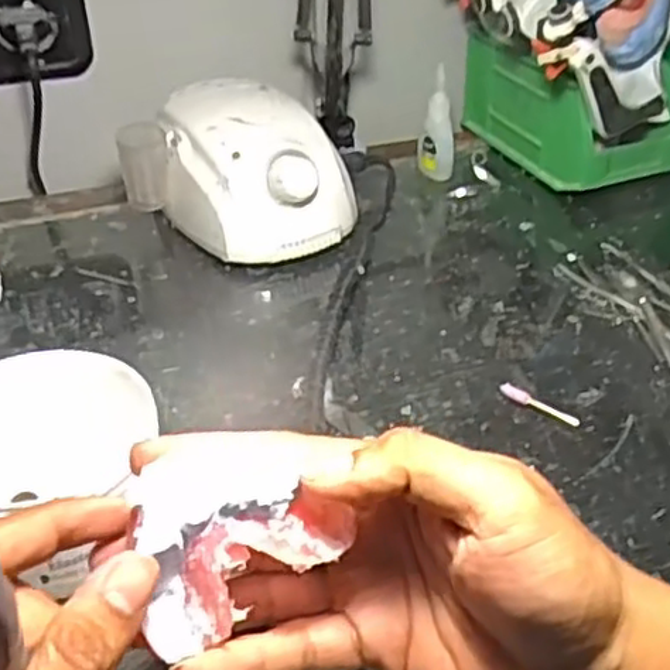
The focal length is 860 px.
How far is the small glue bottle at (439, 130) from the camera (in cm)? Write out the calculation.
Endpoints: (439, 63), (439, 182)
Real size ≈ 9.1 cm
Size in pixels = 182 − 63 = 119 px
Distance = focal length × real size ÷ size in pixels = 860 × 9.1 ÷ 119 = 65.8 cm
